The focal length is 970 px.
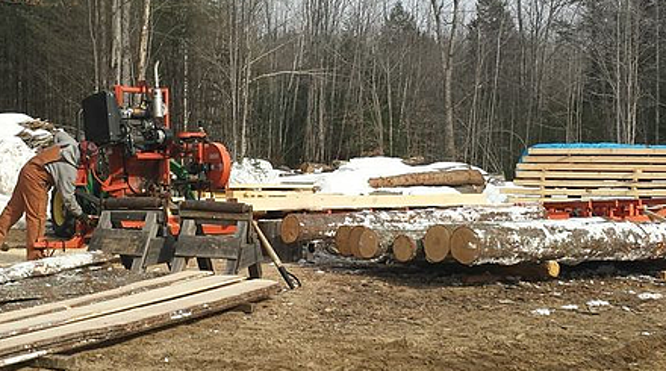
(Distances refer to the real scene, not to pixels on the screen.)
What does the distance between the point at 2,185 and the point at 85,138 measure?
10546 mm

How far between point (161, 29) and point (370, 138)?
9745mm

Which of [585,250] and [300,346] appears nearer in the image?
[300,346]

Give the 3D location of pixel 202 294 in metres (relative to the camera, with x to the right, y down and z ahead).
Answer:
(-1.13, 0.94, 8.27)

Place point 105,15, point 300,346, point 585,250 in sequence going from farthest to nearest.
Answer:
point 105,15
point 585,250
point 300,346

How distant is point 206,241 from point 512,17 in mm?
38214

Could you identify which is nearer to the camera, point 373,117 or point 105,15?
point 105,15

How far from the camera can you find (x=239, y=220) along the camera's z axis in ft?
31.0

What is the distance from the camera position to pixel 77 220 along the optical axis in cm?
1218

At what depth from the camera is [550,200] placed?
17124 millimetres

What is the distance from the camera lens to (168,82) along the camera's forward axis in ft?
112

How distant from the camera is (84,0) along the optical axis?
2890 centimetres

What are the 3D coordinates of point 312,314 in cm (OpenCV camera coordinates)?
(-19, 116, 875)

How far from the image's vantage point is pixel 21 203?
37.7 feet

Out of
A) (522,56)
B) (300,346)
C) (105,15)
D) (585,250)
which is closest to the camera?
(300,346)

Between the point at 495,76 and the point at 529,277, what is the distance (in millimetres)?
33545

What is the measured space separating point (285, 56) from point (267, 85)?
319 centimetres

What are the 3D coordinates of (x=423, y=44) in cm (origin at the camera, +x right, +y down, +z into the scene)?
(408, -641, 4424)

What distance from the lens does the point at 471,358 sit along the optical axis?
23.3 feet

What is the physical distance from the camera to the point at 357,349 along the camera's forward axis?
7.26 meters

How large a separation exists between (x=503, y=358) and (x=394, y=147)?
103 feet

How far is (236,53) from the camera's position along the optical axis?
31.5 m
